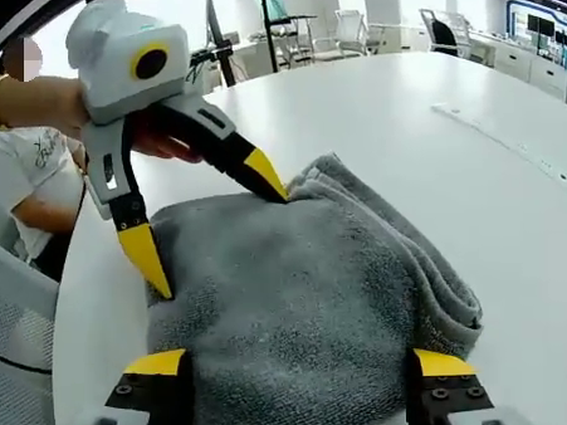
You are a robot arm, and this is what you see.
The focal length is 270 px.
**Question:** Where along the depth axis is pixel (275, 220), counting from the camera?
(A) 10.2 cm
(B) 5.8 cm
(C) 17.9 cm
**Answer:** (C)

**Question:** Compute the norm of the vector from pixel (273, 186) to pixel (245, 243).
(A) 29.1 cm
(B) 10.5 cm
(C) 6.3 cm
(D) 17.4 cm
**Answer:** (C)

**Question:** Give the depth of pixel (210, 231) relative to the camera.
(A) 9.2 cm
(B) 2.5 cm
(C) 17.8 cm
(D) 4.8 cm
**Answer:** (C)

**Question:** Estimate the distance between the camera and pixel (245, 243).
(A) 16.6 cm
(B) 10.9 cm
(C) 25.2 cm
(D) 38.4 cm
**Answer:** (A)

**Question:** distance pixel (275, 220) and pixel (445, 88)
(A) 31.2 cm
(B) 49.5 cm
(C) 12.4 cm
(D) 19.6 cm
**Answer:** (B)

**Question:** Please report the distance between the lens and pixel (445, 88).
(A) 22.2 cm
(B) 42.9 cm
**Answer:** (B)

